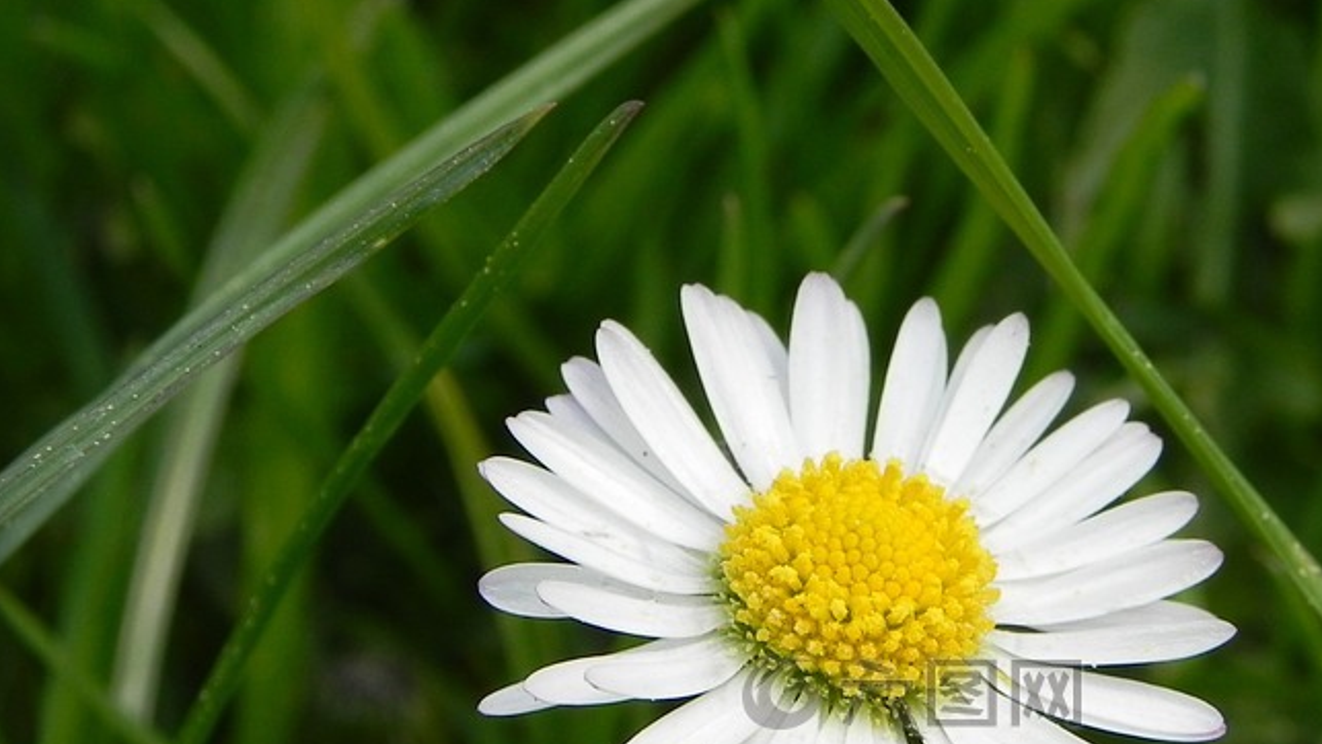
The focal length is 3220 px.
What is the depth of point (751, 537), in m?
0.095
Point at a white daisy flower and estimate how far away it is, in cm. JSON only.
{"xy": [864, 590], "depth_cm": 9.3}
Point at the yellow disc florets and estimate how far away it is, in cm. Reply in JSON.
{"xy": [858, 578], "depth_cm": 9.4}
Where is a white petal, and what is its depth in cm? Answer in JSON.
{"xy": [1121, 638], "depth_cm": 9.6}
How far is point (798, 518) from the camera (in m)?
0.095
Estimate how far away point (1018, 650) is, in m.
0.096
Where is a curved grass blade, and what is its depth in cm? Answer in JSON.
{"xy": [284, 572], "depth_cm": 9.8}
